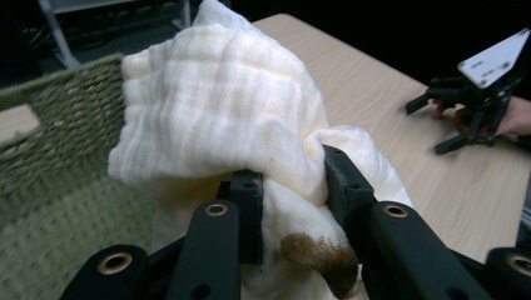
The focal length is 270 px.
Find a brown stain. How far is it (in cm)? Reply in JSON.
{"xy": [332, 259], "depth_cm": 7.3}
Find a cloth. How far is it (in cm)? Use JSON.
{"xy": [226, 111], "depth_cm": 9.5}
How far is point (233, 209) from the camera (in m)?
0.07
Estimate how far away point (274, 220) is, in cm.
8.1
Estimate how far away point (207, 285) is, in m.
0.05
